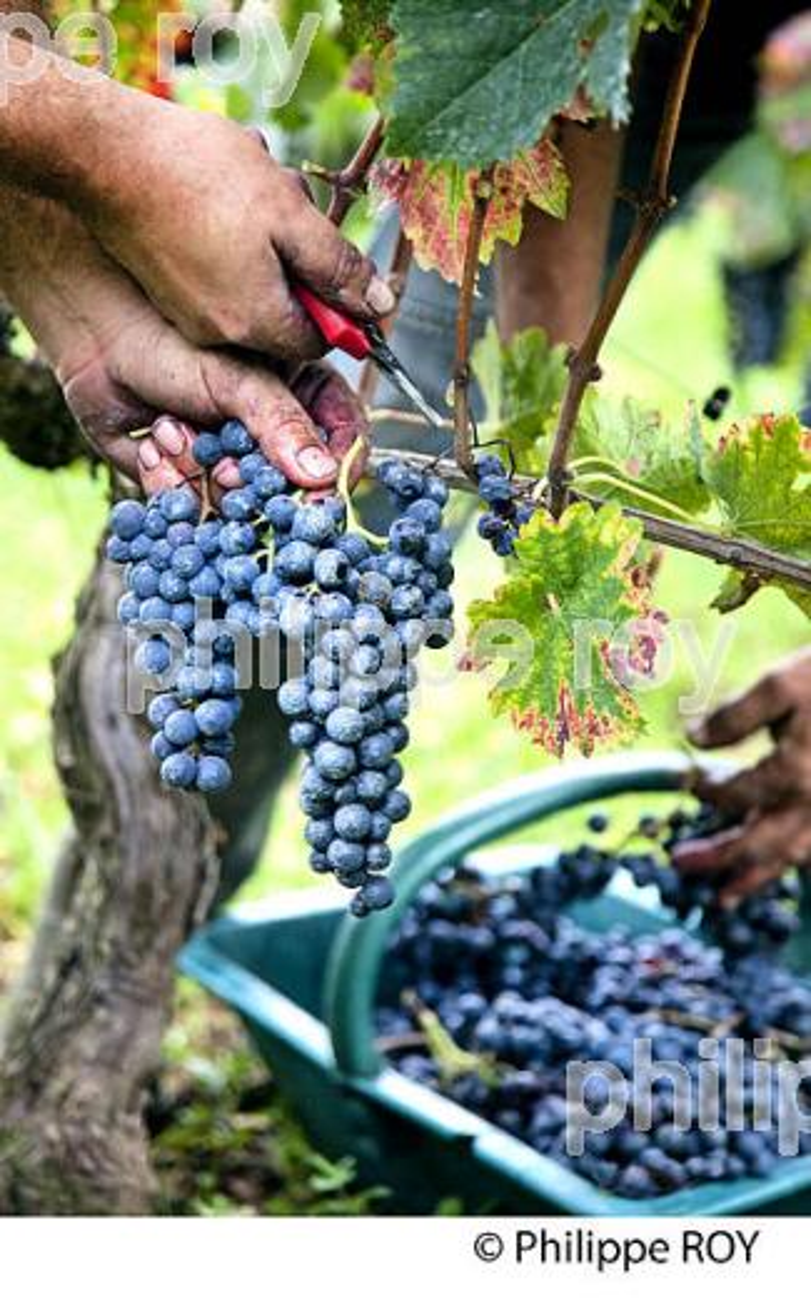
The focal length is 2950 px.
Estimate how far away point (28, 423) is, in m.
1.591
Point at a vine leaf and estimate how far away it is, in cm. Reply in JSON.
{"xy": [570, 630], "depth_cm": 113.0}
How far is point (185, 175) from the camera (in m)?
1.103
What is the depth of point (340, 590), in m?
1.081
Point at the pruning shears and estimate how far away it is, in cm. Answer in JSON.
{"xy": [365, 348], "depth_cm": 114.5}
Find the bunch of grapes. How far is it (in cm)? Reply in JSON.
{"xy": [303, 607], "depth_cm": 107.4}
